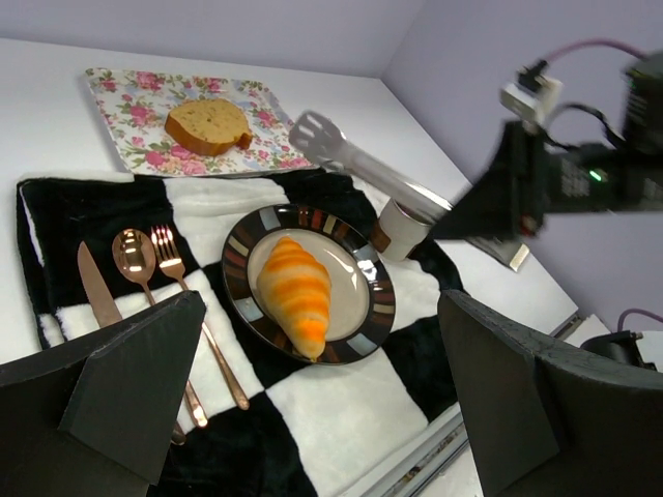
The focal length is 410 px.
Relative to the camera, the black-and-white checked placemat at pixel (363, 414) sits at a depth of 16.6in.
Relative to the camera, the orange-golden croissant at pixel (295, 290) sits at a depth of 16.5in.
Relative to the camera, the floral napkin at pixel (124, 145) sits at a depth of 19.9in.
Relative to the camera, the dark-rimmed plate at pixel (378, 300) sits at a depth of 20.2in.
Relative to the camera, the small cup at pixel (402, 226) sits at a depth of 21.4in.
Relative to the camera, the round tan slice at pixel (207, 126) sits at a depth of 22.2in.
